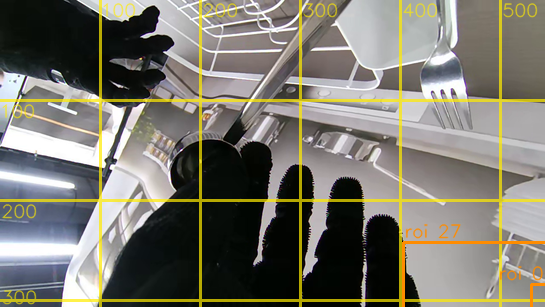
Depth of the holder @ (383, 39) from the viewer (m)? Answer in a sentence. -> The depth of the holder @ (383, 39) is 0.159 m.
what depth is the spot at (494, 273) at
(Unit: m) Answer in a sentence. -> The z-distance from the camera to the spot at (494, 273) is 0.253 m.
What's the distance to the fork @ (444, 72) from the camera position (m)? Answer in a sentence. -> The fork @ (444, 72) lies at roughly 0.141 m from the camera.
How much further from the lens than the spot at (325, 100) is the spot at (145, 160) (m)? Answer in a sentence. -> Compared with the spot at (325, 100), the spot at (145, 160) is farther from the lens by 0.412 m.
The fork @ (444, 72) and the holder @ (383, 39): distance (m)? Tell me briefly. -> Straight-line distance, the fork @ (444, 72) to the holder @ (383, 39): 0.045 m.
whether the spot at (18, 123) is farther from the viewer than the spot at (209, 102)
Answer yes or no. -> Yes
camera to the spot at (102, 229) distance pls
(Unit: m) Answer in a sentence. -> From where the picture was taken, the spot at (102, 229) is about 0.867 m away.
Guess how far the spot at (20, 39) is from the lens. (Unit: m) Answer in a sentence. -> The distance between the lens and the spot at (20, 39) is 0.227 m.
